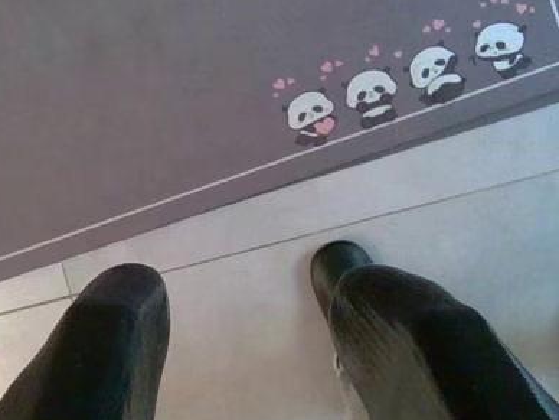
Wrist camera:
depth of the point at (192,377)
=> Approximately 647 mm.
Need depth of the point at (333,270) from the camera.
=> Estimated at 601 mm.
Find the depth of the point at (198,212).
=> That's 636 mm.
